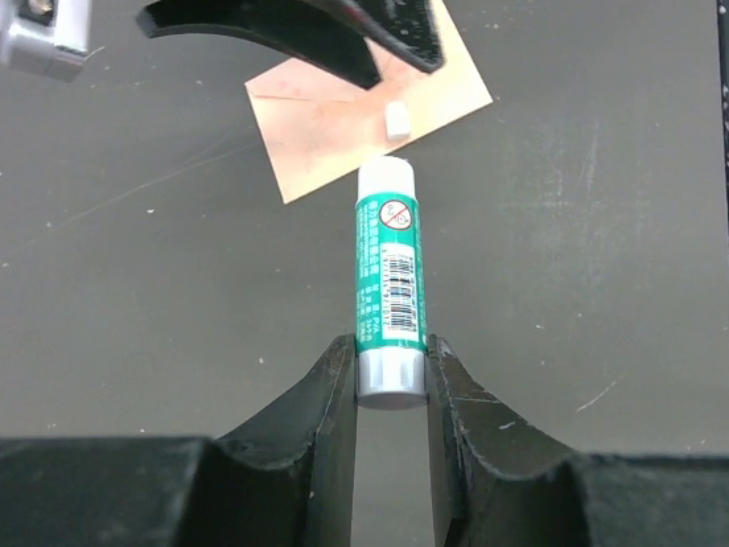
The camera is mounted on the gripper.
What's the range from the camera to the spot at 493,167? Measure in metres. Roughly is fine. 0.33
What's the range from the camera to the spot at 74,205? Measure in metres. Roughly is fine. 0.45
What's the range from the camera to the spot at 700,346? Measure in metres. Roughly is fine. 0.27
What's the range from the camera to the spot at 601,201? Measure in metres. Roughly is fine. 0.30
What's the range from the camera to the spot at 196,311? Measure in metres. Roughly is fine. 0.38
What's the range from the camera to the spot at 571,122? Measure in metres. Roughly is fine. 0.32
